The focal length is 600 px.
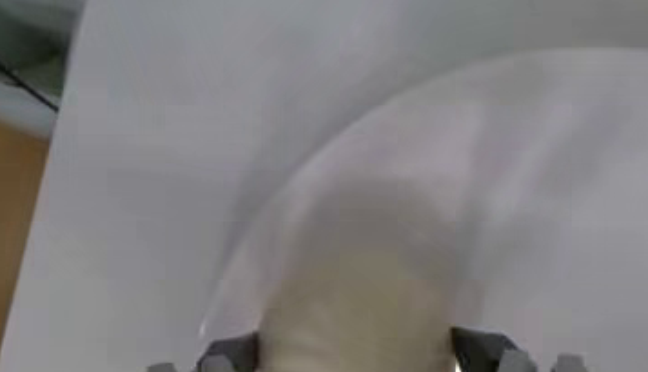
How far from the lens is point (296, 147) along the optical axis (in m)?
0.263

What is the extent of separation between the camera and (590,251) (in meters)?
0.237

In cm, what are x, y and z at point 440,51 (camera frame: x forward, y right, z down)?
(26.1, 5.0, -5.8)

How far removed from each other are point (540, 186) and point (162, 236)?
161 millimetres

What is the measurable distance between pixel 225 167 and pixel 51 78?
801 mm

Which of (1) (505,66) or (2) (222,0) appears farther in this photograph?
(2) (222,0)

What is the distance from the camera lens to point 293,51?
26.9 centimetres

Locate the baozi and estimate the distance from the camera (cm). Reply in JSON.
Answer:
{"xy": [358, 300], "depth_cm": 25.5}

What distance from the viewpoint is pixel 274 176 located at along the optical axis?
26.2 centimetres

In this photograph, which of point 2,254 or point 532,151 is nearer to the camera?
point 532,151

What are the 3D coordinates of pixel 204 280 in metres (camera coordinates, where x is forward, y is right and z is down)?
(0.260, -0.051, 0.041)

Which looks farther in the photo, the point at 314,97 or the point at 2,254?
the point at 2,254

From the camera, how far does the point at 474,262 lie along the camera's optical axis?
0.789 ft

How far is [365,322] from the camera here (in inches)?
10.08

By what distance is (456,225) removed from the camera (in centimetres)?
24.1

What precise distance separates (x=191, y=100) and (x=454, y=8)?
122 mm

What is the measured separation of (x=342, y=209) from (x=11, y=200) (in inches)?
40.69

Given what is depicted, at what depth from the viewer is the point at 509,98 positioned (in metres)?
0.235
